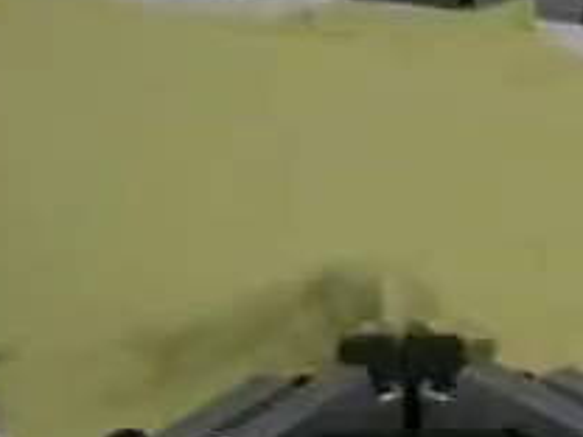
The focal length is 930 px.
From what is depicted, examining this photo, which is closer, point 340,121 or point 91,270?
point 91,270

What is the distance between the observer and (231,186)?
44.0 cm

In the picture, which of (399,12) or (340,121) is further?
(399,12)

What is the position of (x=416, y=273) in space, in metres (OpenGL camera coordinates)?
(0.051, -0.022, -0.375)

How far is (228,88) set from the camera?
21.43 inches

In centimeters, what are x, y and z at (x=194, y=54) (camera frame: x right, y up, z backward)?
(-6.0, 10.4, -58.9)

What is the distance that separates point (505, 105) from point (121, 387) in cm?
29.8

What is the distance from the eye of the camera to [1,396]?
31.5 centimetres

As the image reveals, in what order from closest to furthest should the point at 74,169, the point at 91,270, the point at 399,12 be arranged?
the point at 91,270 → the point at 74,169 → the point at 399,12

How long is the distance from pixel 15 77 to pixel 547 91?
314 millimetres

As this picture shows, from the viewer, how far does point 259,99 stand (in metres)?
0.531

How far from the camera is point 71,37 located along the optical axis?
2.012 feet

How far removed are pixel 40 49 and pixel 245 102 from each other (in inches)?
6.13

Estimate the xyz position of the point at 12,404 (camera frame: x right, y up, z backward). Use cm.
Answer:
(-8.8, -5.9, -31.0)

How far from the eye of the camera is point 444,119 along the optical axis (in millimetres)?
508

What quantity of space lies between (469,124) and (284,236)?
15.2 cm

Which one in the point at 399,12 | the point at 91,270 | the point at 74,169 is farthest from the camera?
the point at 399,12

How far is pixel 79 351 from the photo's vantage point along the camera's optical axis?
32.9cm

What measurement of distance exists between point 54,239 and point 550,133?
25.9 cm

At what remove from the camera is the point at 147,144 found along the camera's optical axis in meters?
0.481

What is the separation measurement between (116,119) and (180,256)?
0.146 m

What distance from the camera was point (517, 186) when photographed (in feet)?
1.441

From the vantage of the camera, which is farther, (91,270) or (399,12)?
(399,12)
